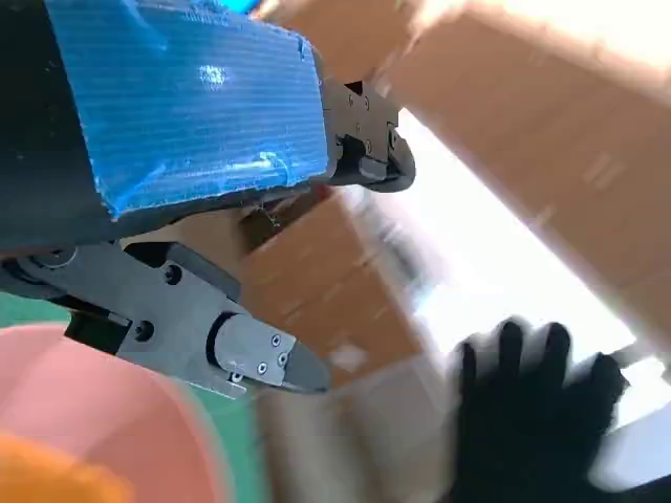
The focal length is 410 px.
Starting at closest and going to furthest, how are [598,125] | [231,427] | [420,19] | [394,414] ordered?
[231,427] < [394,414] < [598,125] < [420,19]

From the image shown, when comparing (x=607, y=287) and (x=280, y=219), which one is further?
(x=280, y=219)

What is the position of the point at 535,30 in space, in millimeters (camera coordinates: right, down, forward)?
(1230, -1367, 2491)

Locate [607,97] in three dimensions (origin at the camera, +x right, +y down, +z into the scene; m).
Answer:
(1.386, -0.792, 2.062)

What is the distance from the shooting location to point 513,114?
2273 mm

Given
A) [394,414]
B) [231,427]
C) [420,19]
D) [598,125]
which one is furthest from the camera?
[420,19]

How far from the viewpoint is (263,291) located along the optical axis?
2329 mm

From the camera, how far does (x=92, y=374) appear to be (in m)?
0.268

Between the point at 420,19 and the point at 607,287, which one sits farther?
the point at 420,19

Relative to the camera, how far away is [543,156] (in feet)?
6.733

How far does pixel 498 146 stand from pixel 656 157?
69.6 cm

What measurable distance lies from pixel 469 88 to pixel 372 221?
1.065 metres

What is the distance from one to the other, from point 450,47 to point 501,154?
1019mm

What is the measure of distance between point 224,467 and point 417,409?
1.083m

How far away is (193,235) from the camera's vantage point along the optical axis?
2.258 metres

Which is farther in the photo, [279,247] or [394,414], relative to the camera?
[279,247]

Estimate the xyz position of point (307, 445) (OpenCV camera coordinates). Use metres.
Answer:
(-0.079, 0.575, 1.227)

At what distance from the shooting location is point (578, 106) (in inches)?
83.27

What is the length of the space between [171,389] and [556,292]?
1.732m

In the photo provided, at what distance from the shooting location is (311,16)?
3204mm

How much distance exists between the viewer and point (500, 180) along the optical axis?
6.867 feet

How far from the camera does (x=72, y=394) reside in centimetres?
26.5

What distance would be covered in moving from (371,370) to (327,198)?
1.154m
